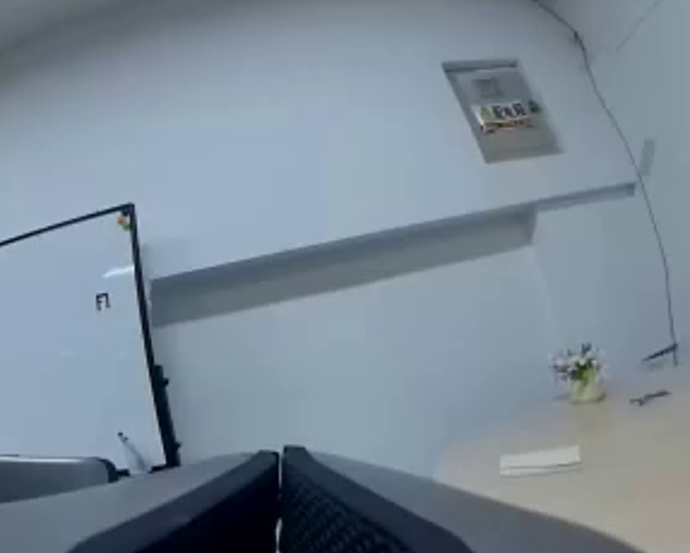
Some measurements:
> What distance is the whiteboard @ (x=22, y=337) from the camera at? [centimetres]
98.1
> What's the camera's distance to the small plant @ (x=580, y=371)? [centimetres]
101.5
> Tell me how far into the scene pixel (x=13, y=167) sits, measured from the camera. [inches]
49.1
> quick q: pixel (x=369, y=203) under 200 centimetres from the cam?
Yes
